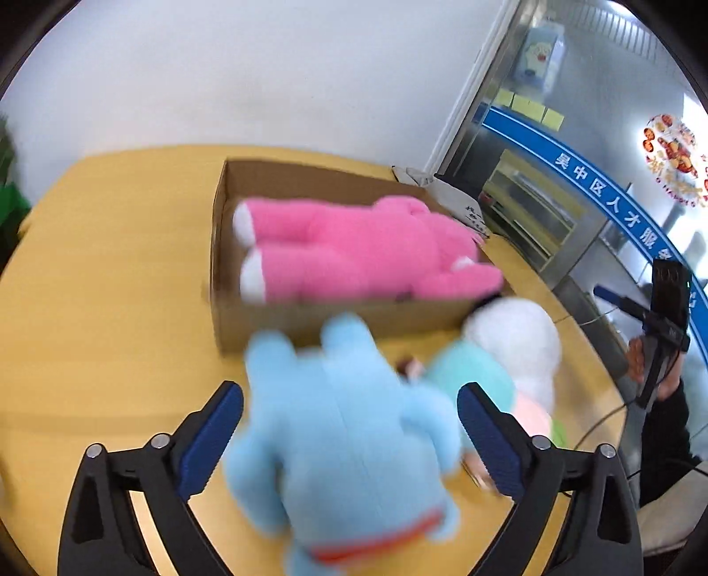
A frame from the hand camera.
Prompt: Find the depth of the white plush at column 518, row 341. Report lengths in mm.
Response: 283 mm.

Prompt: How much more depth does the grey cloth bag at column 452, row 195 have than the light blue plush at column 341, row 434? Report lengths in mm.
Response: 640 mm.

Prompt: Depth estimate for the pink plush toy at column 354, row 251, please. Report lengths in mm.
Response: 299 mm.

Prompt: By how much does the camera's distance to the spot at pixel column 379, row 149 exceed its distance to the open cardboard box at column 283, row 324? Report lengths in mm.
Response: 662 mm.

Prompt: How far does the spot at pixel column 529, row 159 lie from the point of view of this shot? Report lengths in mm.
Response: 753 mm.

